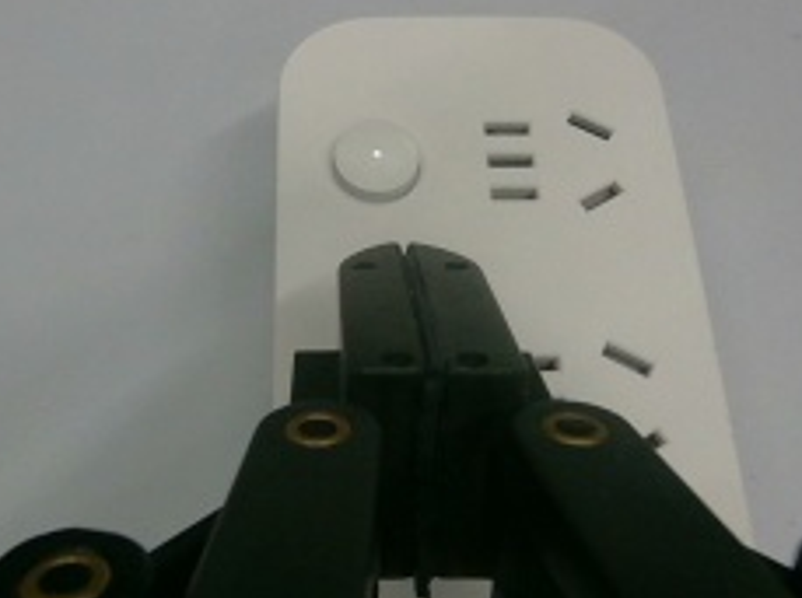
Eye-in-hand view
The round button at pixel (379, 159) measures 0.6 inches across.
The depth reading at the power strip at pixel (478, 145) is 5.1 inches.
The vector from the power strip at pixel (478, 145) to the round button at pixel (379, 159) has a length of 0.7 inches.
